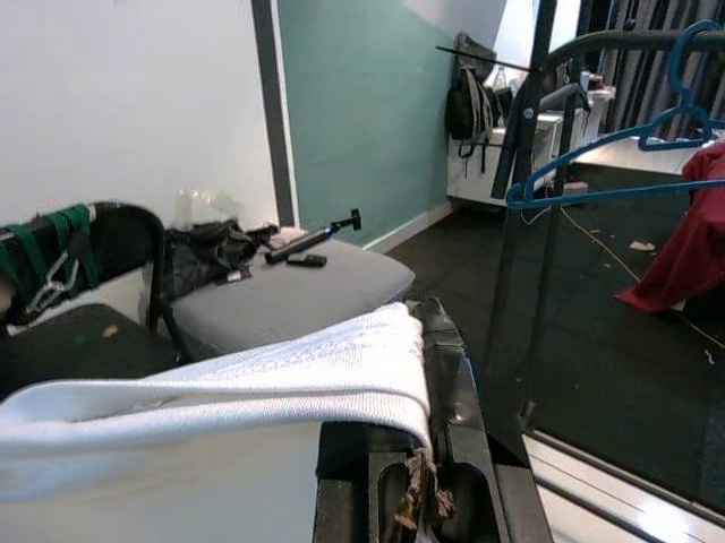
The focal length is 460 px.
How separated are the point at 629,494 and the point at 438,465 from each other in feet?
3.624

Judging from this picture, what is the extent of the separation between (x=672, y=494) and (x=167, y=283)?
1169 millimetres

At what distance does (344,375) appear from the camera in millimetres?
75

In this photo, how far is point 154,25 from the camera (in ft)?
3.353

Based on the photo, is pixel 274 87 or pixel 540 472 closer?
pixel 540 472

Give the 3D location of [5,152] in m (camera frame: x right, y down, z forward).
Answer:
(-0.697, -0.213, 0.885)

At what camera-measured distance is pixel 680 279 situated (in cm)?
134.2

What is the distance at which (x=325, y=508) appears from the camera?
0.063m

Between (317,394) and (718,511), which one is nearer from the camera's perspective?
(317,394)

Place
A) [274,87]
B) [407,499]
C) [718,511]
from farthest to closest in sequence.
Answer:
[274,87], [718,511], [407,499]

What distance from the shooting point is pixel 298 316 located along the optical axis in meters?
0.999

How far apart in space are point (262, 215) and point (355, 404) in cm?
137.9

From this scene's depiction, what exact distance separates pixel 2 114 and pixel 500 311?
3.202 ft

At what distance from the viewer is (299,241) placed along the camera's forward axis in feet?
4.111

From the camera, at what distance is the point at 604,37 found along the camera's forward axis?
49.1cm

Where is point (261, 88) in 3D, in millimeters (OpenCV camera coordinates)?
(-285, -484, 1274)

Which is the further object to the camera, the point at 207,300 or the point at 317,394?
the point at 207,300

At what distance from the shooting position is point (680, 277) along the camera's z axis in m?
1.339

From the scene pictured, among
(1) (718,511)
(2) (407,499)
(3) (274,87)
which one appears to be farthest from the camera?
(3) (274,87)

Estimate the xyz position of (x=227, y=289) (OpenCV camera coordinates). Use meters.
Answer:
(-0.330, 0.066, 1.105)

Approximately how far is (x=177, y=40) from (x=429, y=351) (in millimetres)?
1206

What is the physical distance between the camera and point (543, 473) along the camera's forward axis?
0.974 metres

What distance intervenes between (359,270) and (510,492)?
3.613ft
